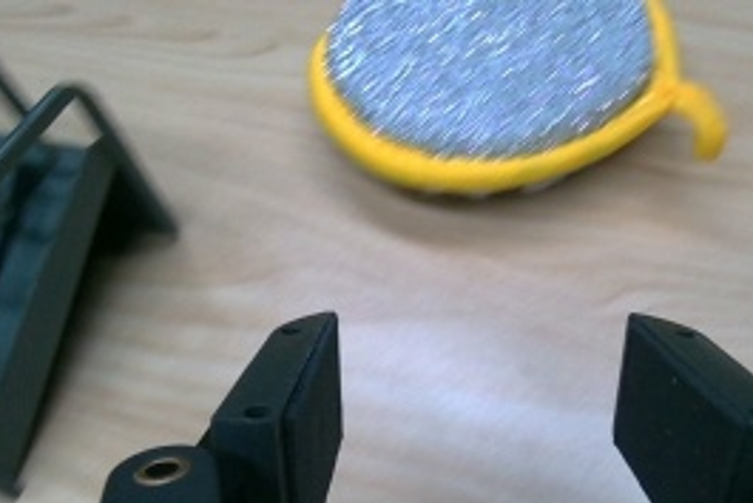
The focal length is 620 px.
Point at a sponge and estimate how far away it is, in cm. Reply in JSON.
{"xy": [478, 95], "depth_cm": 17.9}
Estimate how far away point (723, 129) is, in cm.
16.4
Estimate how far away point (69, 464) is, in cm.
16.6
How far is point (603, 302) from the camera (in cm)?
17.2
